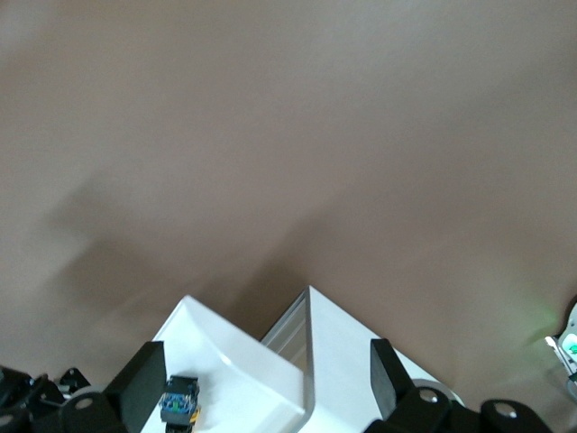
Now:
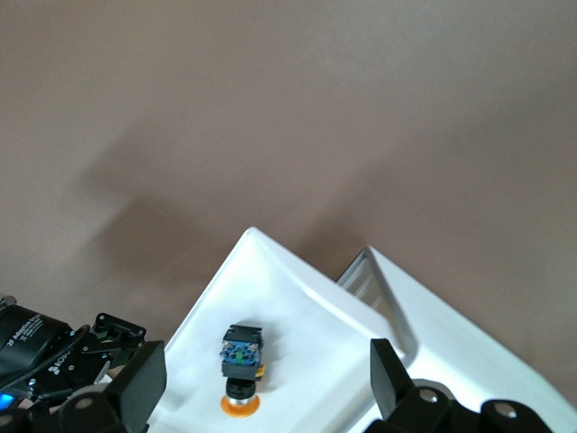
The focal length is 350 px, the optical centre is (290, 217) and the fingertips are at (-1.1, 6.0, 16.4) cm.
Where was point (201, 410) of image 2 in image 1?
out of view
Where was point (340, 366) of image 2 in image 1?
[262, 413]
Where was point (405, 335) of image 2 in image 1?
[309, 392]
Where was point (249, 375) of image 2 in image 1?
[184, 421]
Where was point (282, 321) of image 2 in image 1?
[215, 372]
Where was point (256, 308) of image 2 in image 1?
[193, 361]
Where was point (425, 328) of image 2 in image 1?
[332, 381]
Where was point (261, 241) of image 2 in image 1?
[192, 310]
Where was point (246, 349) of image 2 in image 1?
[181, 399]
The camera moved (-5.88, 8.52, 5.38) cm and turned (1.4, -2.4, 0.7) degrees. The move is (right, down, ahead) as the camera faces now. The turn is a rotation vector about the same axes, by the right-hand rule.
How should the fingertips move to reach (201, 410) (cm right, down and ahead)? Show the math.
Same point in image 1: out of view, so can't triangulate
Depth by eye ≈ 36.4 cm
Right of the camera ≈ -9.4 cm
Down from the camera ≈ 20.3 cm
Offset = (right, down, depth) - fingertips = (-9.4, 20.3, 36.4) - (-1.1, 6.0, 16.4) = (-8.3, 14.3, 20.0) cm
Between the fingers? no
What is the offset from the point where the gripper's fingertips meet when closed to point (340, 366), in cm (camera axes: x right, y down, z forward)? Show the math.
Same point in image 1: (262, 413)
Lens distortion: small
Without the rotation = (262, 413) rotated by (-1.4, 2.4, -0.7) degrees = (279, 424)
Shift in x = 279 - 340 = -61 px
Pixels from centre = 279 - 290 = -11 px
Depth = (focal length × move right - pixels from centre × move ahead) / shift = (350 × (-5.88) - (-11) × 5.38) / (-61) = (-2058 - (-59.18)) / (-61) = -1998.82 / (-61) = 32.8 cm
Right of the camera = (x - centre x) × depth / focal length = (340 - 290) × 32.8 / 350 = 4.7 cm
Down from the camera = (y - centre y) × depth / focal length = (366 - 217) × 32.8 / 350 = 14.0 cm
Offset = (right, down, depth) - fingertips = (4.7, 14.0, 32.8) - (-1.1, 6.0, 16.4) = (5.8, 8.0, 16.4) cm
Between the fingers? no
